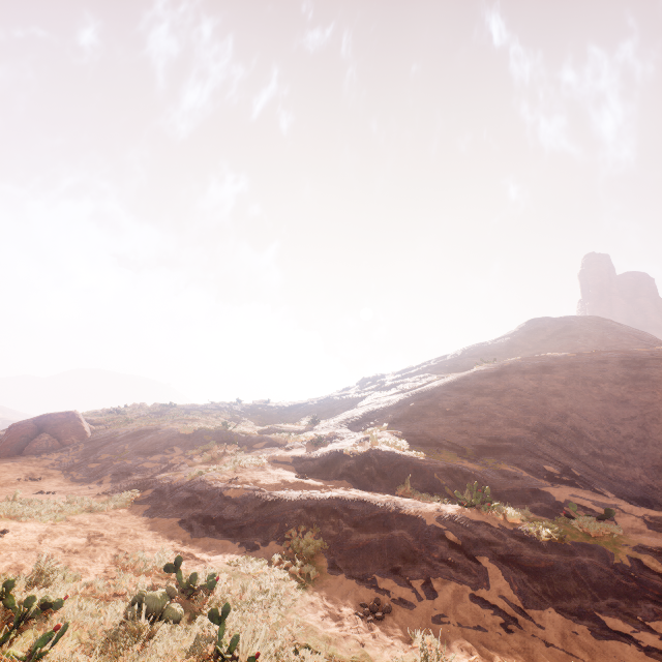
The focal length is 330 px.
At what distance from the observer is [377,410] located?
17750 mm

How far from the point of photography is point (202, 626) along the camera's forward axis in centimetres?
384

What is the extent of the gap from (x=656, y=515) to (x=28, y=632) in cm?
1089

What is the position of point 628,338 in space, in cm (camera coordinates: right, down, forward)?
(2472, 64, 2752)

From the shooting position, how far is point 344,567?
5.75 metres

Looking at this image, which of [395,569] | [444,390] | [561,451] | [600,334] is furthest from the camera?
[600,334]

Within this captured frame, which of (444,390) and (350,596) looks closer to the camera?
(350,596)

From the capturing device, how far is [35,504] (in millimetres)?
9352

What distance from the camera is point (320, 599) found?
4.81m

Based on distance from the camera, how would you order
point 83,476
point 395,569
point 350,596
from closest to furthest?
1. point 350,596
2. point 395,569
3. point 83,476

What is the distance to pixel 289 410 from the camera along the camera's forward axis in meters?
30.2

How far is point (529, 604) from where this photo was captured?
4.68m

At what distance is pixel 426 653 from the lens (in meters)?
3.50

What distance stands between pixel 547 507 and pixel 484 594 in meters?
4.43

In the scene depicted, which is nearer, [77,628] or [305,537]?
[77,628]

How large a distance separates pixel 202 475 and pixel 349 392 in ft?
72.1

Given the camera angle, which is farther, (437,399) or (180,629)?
(437,399)

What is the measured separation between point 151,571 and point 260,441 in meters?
10.7

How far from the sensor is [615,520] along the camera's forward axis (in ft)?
24.1

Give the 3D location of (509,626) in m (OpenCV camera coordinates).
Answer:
(2.34, 3.87, 4.34)

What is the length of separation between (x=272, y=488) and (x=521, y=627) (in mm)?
6112

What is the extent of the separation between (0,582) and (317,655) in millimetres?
3957

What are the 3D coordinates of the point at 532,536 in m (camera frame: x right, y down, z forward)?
(3.61, 3.68, 5.94)
